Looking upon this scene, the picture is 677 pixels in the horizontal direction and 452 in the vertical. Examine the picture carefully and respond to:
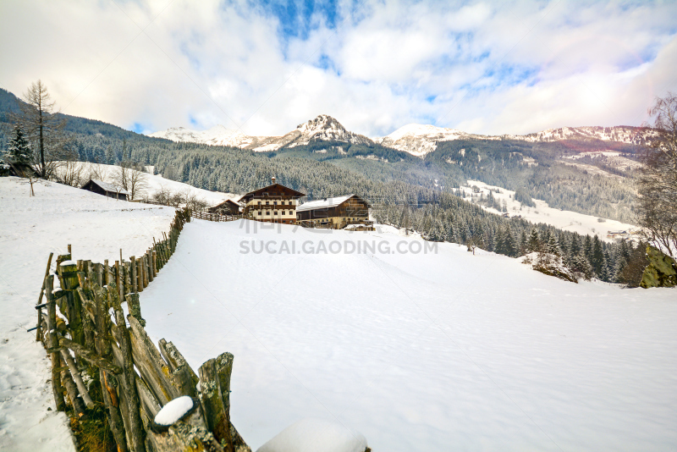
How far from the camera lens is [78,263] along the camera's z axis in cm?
561

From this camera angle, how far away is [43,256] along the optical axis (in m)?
11.8

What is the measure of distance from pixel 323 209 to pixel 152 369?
5879 centimetres

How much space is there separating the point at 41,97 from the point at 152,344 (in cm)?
5006

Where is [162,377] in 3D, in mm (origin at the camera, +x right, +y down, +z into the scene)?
(-1376, 1184, 2035)

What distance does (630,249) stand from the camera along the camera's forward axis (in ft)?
205

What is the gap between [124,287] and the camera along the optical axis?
26.3ft

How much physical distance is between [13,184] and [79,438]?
41751mm

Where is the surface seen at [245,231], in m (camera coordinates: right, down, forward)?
(-10.47, 0.62, 29.34)

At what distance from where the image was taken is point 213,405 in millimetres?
1750

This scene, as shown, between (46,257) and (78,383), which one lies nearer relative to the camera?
(78,383)

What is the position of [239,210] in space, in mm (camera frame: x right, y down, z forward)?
(-23552, -3708, 61500)

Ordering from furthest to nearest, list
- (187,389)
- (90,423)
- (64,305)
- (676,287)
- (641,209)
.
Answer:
(641,209), (676,287), (64,305), (90,423), (187,389)

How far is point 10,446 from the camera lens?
3.07 m

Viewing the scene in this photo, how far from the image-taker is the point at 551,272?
93.8ft

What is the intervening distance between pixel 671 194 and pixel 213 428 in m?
23.1

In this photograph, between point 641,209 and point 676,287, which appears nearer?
point 676,287

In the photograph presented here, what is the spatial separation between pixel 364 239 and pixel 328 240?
7.54 meters

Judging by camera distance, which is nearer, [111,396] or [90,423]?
[111,396]

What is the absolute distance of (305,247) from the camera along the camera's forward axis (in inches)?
952

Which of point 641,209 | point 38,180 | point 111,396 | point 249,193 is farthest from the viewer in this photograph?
point 249,193

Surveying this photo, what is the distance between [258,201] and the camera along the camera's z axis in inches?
1980

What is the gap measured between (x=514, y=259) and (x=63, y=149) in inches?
2638
